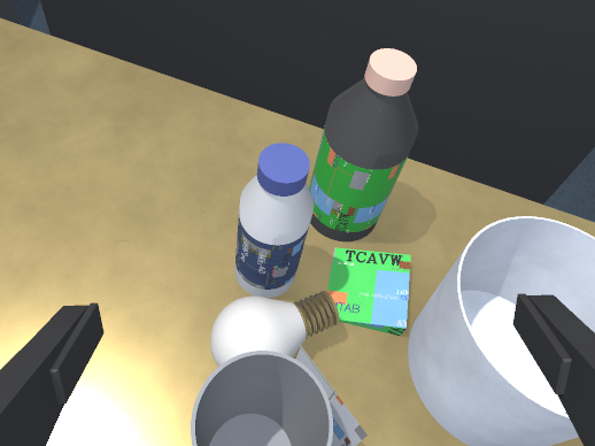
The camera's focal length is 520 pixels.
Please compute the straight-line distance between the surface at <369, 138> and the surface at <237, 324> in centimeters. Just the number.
14.5
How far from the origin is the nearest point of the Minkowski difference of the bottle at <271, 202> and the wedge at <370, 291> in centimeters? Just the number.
2.7
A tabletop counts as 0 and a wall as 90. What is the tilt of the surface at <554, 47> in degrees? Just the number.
90
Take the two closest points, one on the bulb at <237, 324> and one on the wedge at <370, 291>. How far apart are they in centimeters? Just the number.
1.5
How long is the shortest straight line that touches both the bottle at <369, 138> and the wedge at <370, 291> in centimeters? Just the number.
0.7
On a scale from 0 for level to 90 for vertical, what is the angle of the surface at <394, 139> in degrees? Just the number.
60
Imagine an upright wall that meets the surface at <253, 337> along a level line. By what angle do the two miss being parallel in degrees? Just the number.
72
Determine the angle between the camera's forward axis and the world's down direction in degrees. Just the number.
33
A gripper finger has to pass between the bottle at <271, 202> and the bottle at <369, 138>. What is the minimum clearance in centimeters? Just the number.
3.3
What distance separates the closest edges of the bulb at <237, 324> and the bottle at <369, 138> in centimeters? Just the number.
6.3
